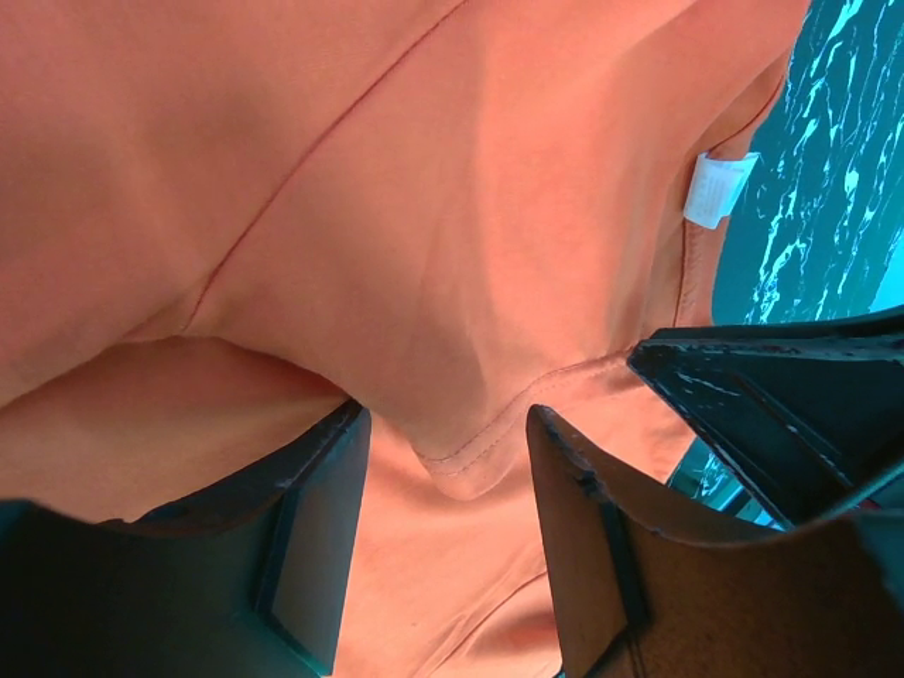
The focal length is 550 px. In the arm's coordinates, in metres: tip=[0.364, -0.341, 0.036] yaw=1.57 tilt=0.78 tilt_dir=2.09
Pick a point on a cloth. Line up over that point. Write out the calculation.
Cloth: at (277, 208)
Spot straight below the gripper: (446, 415)
Gap right in the picture ~ -0.034 m
Gap up in the picture ~ 0.060 m
Picture right, in the arm's axes = (cos(yaw), sin(yaw)) = (cos(1.57), sin(1.57)) = (0.001, 1.000)
Picture up, in the arm's axes = (-sin(yaw), cos(yaw)) = (-1.000, 0.001)
Move = gap right * picture right + gap up * picture up = -0.034 * (0.001, 1.000) + 0.060 * (-1.000, 0.001) = (-0.060, -0.034) m
New position = tip + move = (0.364, -0.341) + (-0.060, -0.034) = (0.304, -0.375) m
Distance to move = sqrt((-0.060)**2 + (-0.034)**2) = 0.069 m
Lined up before moving (within 0.02 m)? 0.069 >= 0.02, so no
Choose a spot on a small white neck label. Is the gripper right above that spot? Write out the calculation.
Small white neck label: at (721, 180)
Spot straight below the gripper: (446, 415)
Gap right in the picture ~ 0.131 m
Gap up in the picture ~ 0.045 m
Picture right, in the arm's axes = (cos(yaw), sin(yaw)) = (cos(1.57), sin(1.57)) = (0.001, 1.000)
Picture up, in the arm's axes = (-sin(yaw), cos(yaw)) = (-1.000, 0.001)
Move = gap right * picture right + gap up * picture up = 0.131 * (0.001, 1.000) + 0.045 * (-1.000, 0.001) = (-0.045, 0.131) m
New position = tip + move = (0.364, -0.341) + (-0.045, 0.131) = (0.319, -0.210) m
Distance to move = sqrt((-0.045)**2 + 0.131**2) = 0.139 m
Lined up (within 0.02 m)? 0.139 >= 0.02, so no
